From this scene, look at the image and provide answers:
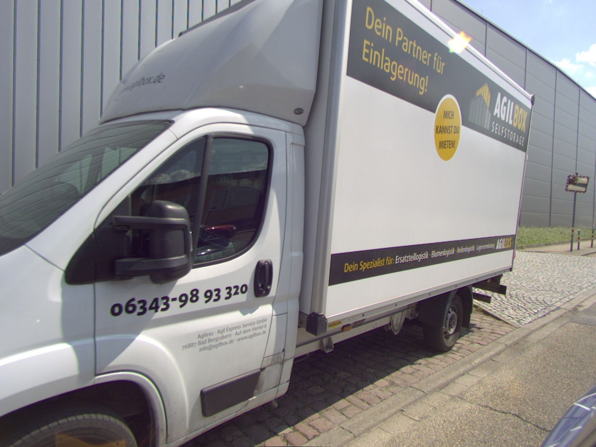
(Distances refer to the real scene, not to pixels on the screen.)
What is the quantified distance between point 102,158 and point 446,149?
3.14m

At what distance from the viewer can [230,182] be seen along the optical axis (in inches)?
80.5

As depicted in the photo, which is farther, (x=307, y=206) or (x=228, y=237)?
(x=307, y=206)

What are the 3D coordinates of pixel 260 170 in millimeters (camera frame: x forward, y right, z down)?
(2049, -207, -285)

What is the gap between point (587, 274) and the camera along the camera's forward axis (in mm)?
10196

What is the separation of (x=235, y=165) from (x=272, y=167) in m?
0.26

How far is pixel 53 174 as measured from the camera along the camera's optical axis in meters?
2.94

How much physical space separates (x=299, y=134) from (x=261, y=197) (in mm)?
545

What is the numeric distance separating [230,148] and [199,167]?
209mm

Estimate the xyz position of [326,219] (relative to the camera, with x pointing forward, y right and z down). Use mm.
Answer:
(2463, 189, -25)

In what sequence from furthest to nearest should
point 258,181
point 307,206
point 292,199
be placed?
1. point 307,206
2. point 292,199
3. point 258,181

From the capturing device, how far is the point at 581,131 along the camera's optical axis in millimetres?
28226

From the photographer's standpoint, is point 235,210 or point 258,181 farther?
point 258,181

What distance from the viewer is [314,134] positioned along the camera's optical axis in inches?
101

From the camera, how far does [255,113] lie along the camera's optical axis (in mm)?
2163

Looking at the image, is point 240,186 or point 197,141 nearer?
point 197,141

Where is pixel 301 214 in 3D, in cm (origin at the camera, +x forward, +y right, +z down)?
(263, 3, -6)

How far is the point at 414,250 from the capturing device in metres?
3.25

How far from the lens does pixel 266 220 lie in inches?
87.5

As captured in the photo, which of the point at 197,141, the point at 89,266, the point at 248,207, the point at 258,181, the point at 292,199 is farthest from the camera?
the point at 89,266

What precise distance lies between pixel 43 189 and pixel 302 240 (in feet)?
7.06

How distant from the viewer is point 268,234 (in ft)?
7.33

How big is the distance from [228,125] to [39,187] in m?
1.88
